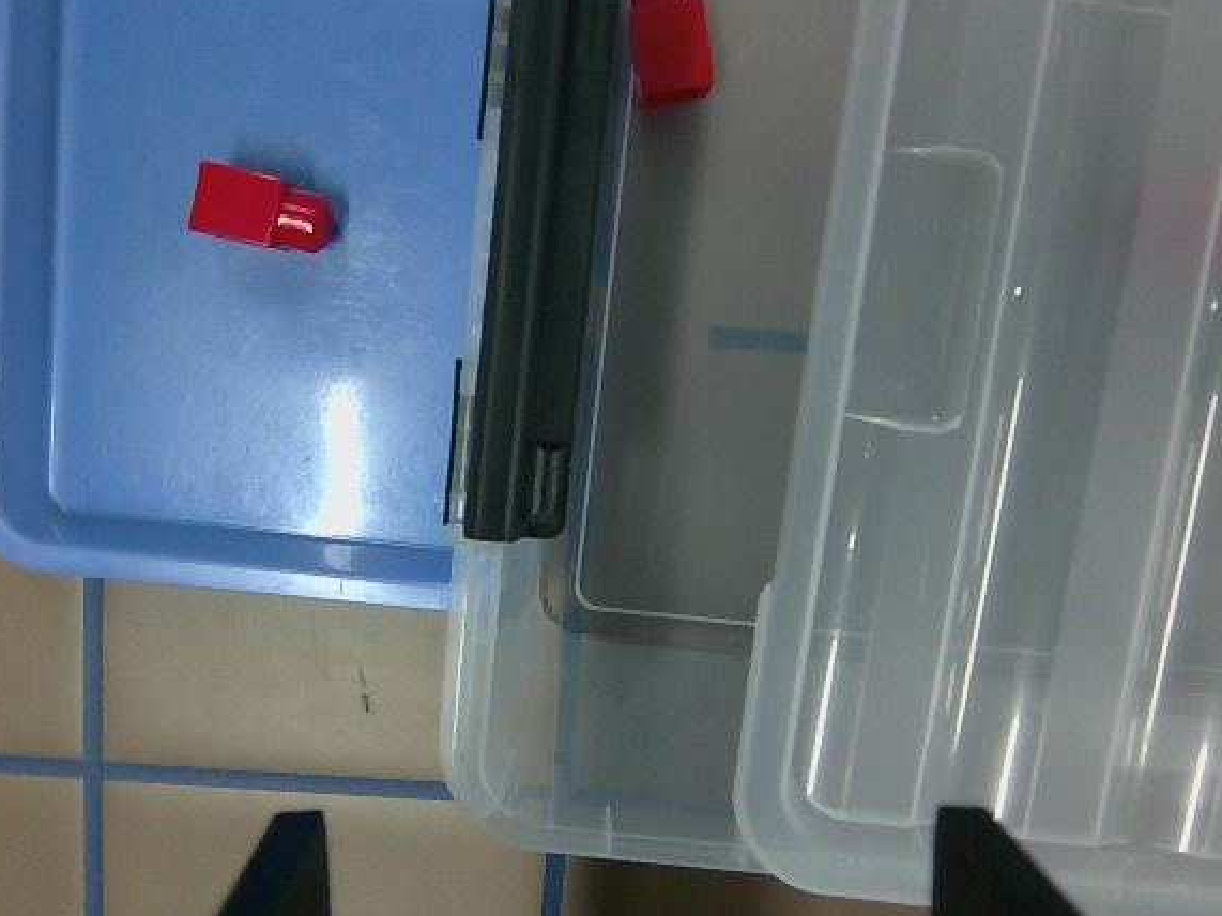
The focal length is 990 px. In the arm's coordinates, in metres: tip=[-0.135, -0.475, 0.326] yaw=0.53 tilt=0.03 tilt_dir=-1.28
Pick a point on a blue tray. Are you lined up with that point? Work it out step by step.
Blue tray: at (204, 409)
Where the gripper would land: (589, 493)
Offset right in the image ≈ -0.184 m
Offset up in the image ≈ 0.043 m
Image right, in the arm's axes = (cos(yaw), sin(yaw)) = (cos(0.53), sin(0.53)) = (0.863, 0.506)
Image up, in the arm's axes = (-sin(yaw), cos(yaw)) = (-0.506, 0.863)
Move = offset right · image right + offset up · image up = -0.184 · (0.863, 0.506) + 0.043 · (-0.506, 0.863) = (-0.181, -0.056) m
Target = tip + move = (-0.135, -0.475) + (-0.181, -0.056) = (-0.316, -0.531) m
Length of the move = √((-0.181)² + (-0.056)²) = 0.189 m
Lined up (within 0.02 m)? 0.189 ≥ 0.02, so no
